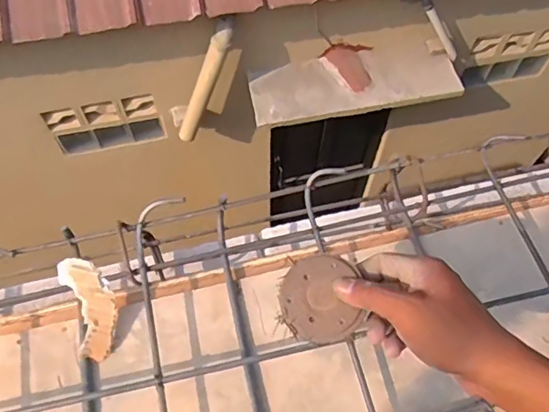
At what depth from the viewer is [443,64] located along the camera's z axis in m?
2.503

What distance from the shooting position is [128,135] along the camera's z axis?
2740 millimetres

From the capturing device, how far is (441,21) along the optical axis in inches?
94.55

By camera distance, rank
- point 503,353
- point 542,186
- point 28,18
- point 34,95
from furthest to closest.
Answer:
point 34,95
point 28,18
point 542,186
point 503,353

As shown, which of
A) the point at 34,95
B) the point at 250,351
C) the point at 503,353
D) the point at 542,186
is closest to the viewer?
the point at 503,353

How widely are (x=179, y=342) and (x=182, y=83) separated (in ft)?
6.609

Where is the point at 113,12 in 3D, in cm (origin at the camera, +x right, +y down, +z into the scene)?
(-59.5, -71.5, 195.0)

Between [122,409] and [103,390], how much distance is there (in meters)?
0.028

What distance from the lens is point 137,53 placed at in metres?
2.129

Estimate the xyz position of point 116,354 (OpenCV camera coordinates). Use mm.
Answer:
(-165, 155, 552)

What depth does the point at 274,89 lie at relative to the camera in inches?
92.42

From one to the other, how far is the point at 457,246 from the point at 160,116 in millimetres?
2237

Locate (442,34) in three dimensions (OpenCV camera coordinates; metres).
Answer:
(0.779, -0.794, 2.451)

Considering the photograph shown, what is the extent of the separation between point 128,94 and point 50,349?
2.104 m

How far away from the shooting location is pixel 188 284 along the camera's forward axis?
1.956ft

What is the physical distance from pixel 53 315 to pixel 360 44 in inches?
85.29

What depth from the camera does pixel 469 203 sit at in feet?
2.347

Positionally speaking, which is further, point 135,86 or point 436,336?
point 135,86

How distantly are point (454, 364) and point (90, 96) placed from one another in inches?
95.43

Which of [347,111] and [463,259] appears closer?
[463,259]

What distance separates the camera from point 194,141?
8.949 ft

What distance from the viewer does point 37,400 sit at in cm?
52.6

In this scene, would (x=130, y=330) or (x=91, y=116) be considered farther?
(x=91, y=116)
